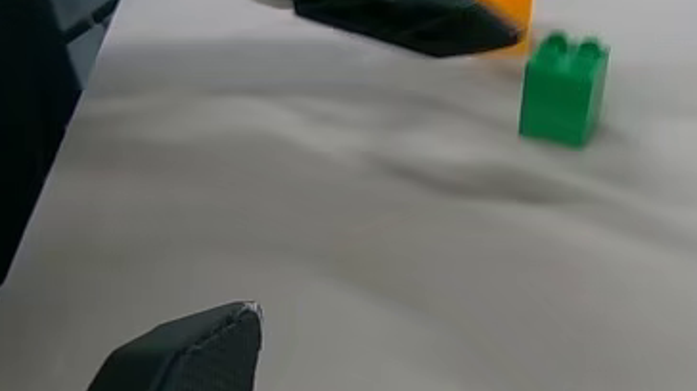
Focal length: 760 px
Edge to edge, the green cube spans 34 mm.
